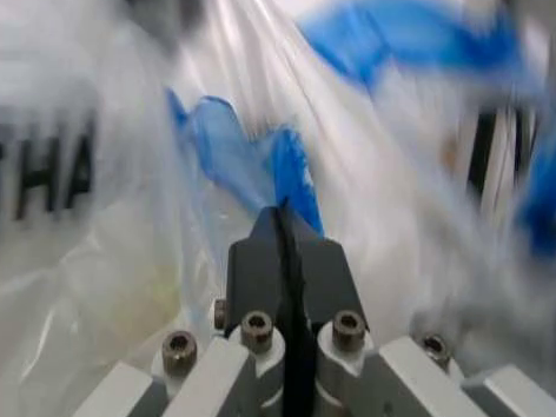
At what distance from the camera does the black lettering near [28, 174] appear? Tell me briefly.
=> Maybe 16.8 cm.
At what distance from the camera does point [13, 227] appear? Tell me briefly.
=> Maybe 16.5 cm.
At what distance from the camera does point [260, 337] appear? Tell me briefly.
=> Maybe 8.7 cm.
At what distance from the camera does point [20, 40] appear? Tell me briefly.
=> Maybe 15.9 cm.
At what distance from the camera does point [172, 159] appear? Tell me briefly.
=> Maybe 24.7 cm.
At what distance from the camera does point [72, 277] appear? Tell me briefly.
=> Maybe 19.8 cm.
